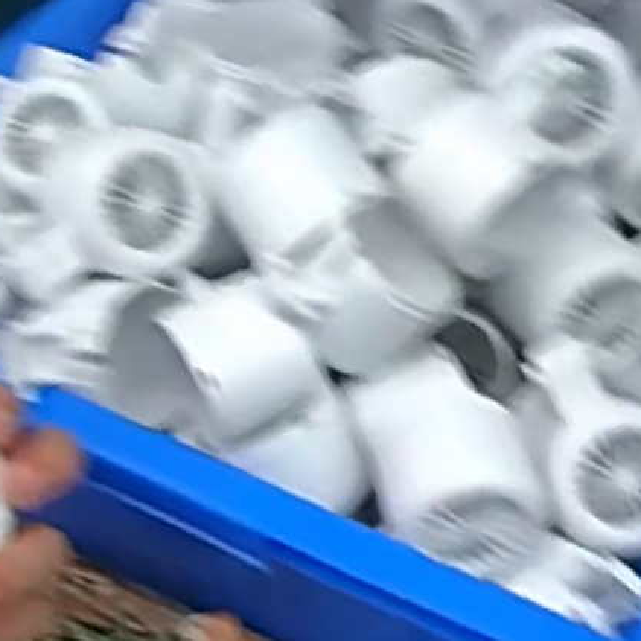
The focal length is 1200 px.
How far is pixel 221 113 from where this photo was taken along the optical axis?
1.797 ft

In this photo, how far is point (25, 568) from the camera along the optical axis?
40.3cm

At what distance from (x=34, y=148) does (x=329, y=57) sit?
0.454 ft

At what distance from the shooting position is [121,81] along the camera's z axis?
0.58 m

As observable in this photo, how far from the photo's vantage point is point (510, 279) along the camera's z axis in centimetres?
48.9

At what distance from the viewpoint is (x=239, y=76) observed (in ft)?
1.78

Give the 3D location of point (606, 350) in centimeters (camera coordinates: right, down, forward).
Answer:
(11.6, 1.3, 49.0)

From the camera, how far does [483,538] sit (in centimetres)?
43.7

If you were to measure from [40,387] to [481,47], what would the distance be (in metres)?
0.26

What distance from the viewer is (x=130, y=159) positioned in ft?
1.55

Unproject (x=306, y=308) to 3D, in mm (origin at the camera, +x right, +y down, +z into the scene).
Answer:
(-5, -4, 454)

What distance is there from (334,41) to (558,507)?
247mm

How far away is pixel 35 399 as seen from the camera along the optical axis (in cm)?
45.6

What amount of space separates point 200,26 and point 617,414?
277 millimetres

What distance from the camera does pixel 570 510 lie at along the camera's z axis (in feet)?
1.45

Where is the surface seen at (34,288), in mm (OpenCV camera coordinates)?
(-114, -12, 482)
